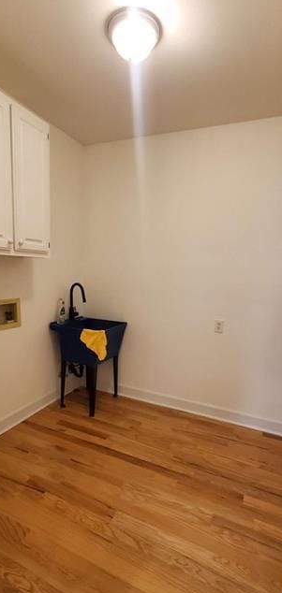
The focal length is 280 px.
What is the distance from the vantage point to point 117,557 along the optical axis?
47.7 inches

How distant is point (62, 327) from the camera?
2.36 m

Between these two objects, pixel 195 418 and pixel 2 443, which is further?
pixel 195 418

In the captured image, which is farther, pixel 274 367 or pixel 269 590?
pixel 274 367

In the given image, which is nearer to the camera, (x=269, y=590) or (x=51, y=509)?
(x=269, y=590)

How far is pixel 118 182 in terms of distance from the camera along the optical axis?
2644 millimetres

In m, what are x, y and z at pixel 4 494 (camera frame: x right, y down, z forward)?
(-0.77, 1.12, 1.51)

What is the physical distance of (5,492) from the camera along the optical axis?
59.9 inches

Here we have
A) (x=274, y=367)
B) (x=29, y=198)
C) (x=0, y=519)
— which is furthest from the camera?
(x=274, y=367)

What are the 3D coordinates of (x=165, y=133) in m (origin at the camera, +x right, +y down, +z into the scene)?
(0.20, -1.39, 2.45)

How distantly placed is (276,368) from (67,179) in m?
2.43

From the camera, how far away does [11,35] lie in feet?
4.74

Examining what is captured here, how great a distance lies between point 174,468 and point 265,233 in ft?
5.94

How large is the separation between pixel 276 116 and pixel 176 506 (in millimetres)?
2669

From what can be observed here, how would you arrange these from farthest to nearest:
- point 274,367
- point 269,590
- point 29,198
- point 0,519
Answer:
point 274,367 → point 29,198 → point 0,519 → point 269,590

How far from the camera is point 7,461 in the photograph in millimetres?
1770

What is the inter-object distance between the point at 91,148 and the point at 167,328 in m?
1.89

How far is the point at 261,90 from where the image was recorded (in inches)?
72.7

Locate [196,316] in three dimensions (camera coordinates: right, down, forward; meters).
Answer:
(0.48, 0.18, 2.47)

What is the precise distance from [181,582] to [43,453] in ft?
3.68

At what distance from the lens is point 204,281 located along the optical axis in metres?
2.41

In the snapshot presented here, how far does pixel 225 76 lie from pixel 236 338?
180cm

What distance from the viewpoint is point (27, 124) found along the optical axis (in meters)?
1.82
